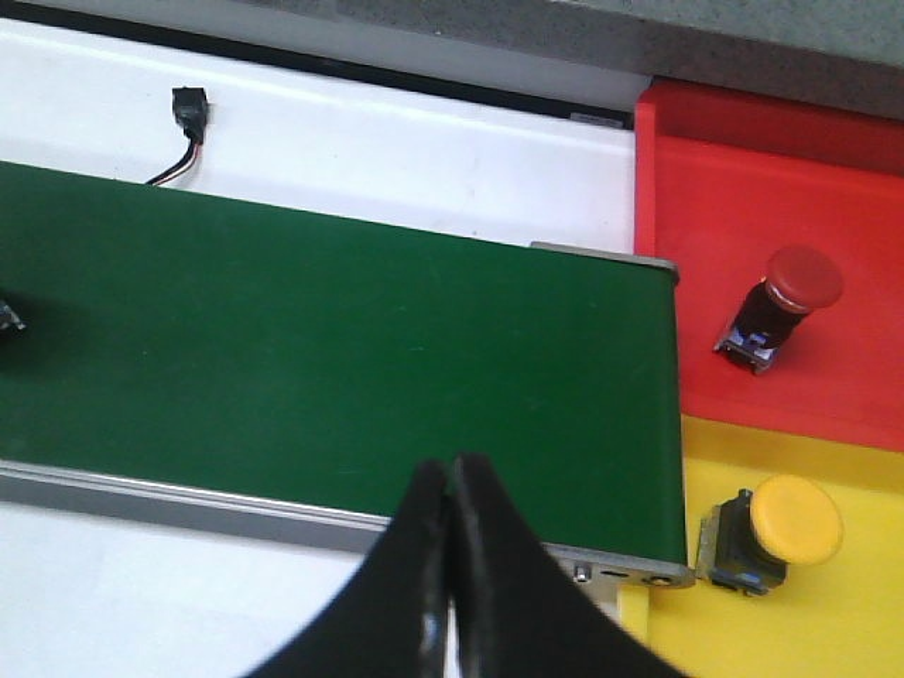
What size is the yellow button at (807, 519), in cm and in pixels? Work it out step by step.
Physical size ≈ 3.7 cm
Opposite edges: (752, 519), (841, 519)
Apparent size = 841 - 752 = 89 px
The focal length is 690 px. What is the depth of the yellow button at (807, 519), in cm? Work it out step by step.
Depth = focal length * physical size / apparent size = 690 * 3.7 / 89 = 28.7 cm
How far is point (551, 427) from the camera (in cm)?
31.7
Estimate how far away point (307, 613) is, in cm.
33.0
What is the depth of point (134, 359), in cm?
31.5
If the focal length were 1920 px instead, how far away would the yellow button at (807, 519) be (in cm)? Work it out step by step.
Depth = focal length * physical size / apparent size = 1920 * 3.7 / 89 = 79.8 cm
